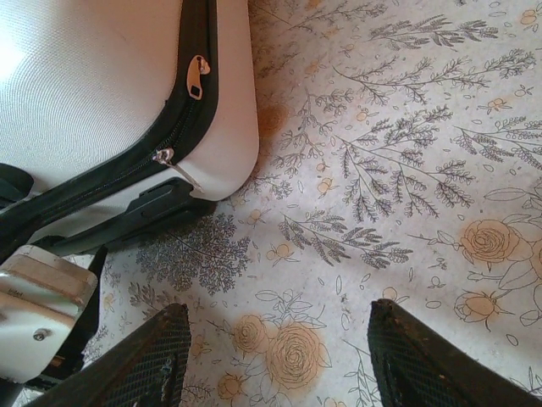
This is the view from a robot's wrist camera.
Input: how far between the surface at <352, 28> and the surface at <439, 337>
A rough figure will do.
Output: 0.33 m
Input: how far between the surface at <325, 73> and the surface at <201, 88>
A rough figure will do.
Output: 0.15 m
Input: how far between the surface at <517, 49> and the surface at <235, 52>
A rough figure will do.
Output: 0.21 m
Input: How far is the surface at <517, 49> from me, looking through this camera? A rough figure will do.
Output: 0.23 m
